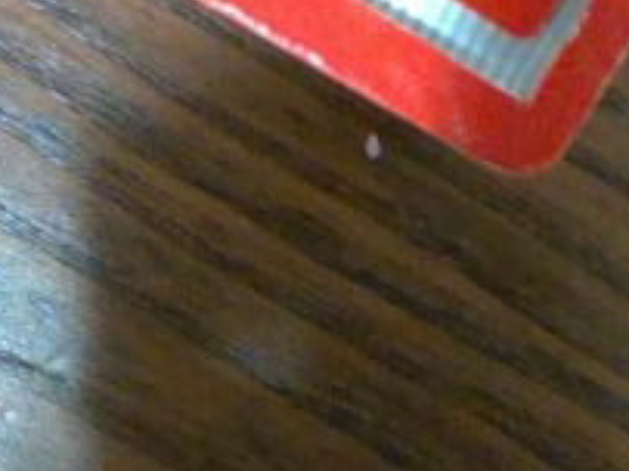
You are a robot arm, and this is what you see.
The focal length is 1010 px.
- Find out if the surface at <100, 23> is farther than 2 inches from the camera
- Yes
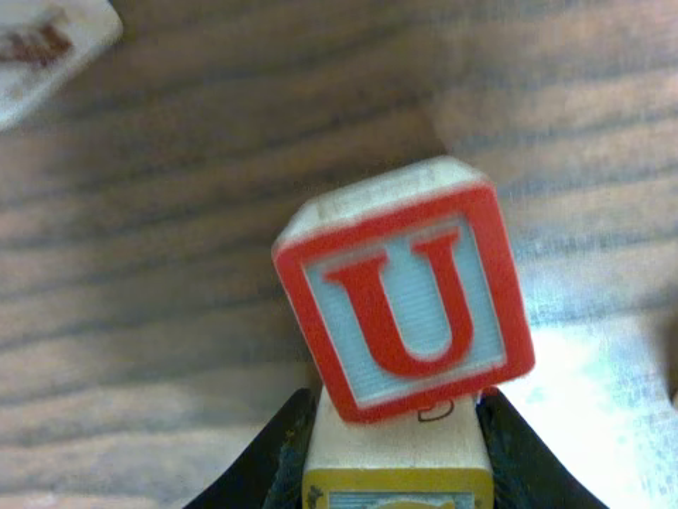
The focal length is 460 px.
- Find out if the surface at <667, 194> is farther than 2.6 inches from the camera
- Yes
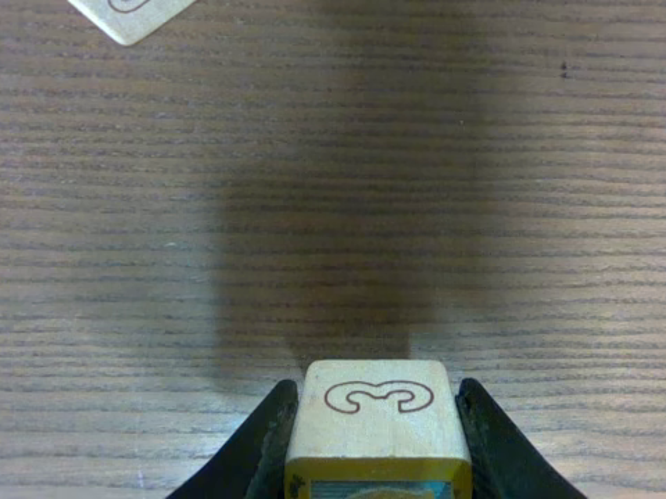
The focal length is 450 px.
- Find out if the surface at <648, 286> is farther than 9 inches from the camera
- No
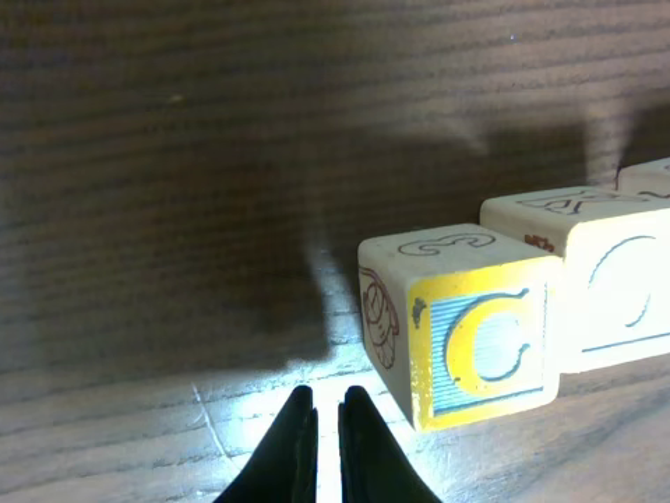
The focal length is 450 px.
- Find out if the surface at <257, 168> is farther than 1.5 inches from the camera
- Yes
